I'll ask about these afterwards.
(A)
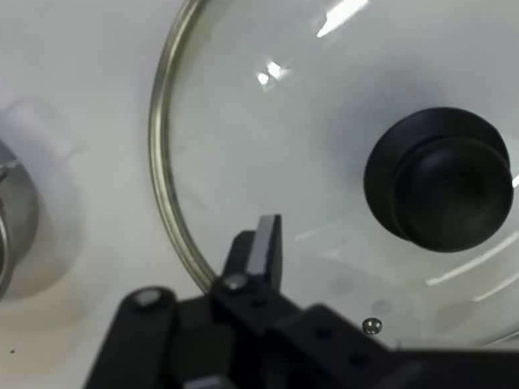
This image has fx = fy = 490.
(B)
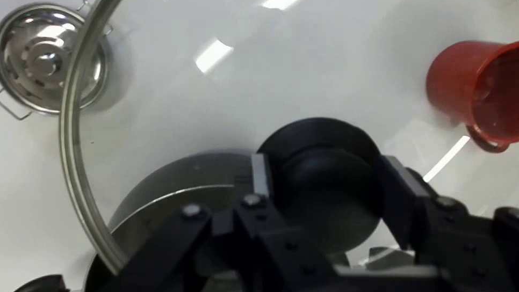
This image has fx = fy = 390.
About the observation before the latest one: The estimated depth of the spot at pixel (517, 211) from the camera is 24.6 cm.
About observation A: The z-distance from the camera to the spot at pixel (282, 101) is 23.1 cm.
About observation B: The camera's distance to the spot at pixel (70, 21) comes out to 33.6 cm.
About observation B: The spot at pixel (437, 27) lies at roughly 41.2 cm from the camera.
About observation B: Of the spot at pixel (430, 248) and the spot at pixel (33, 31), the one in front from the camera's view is the spot at pixel (430, 248).
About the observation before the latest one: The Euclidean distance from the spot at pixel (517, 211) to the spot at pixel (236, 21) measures 17.3 cm.
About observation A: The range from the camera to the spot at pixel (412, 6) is 21.1 cm.
